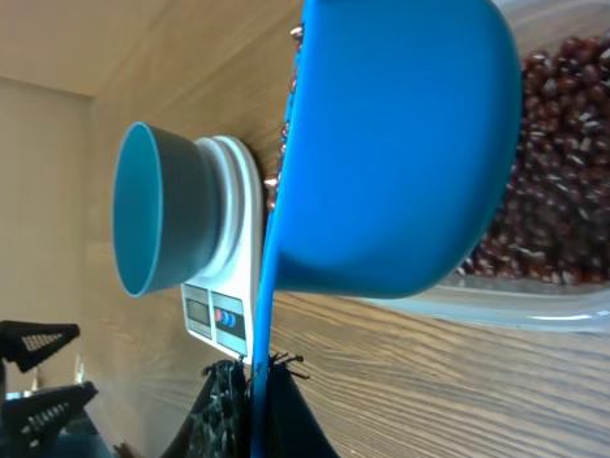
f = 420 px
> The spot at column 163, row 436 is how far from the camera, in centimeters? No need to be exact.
59
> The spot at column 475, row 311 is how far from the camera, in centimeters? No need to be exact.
16
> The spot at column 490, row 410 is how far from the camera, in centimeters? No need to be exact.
23
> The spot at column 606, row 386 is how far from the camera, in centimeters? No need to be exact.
19
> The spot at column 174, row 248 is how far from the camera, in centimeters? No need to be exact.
35
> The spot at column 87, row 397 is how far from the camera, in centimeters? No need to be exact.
38
